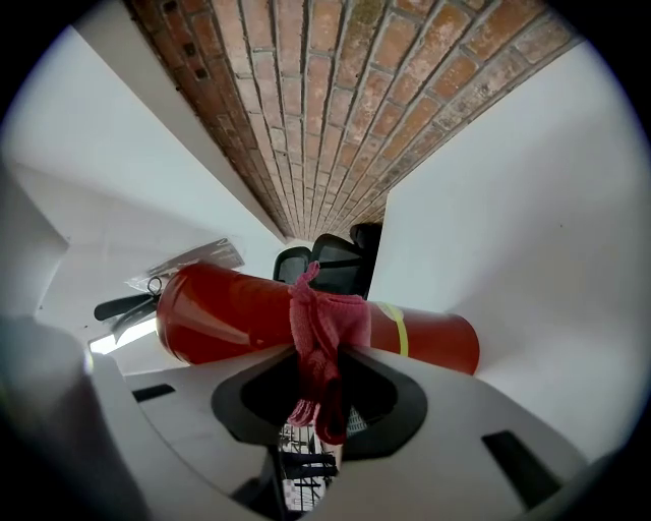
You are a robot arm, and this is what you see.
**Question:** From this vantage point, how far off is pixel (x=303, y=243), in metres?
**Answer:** 2.498 m

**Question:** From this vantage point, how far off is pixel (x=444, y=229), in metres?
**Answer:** 0.270 m

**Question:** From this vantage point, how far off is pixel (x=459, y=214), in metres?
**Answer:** 0.232 m

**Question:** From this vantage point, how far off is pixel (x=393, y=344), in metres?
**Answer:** 0.133 m

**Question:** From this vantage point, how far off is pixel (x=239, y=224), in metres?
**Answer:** 1.375 m

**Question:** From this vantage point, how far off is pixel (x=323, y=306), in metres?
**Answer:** 0.103 m

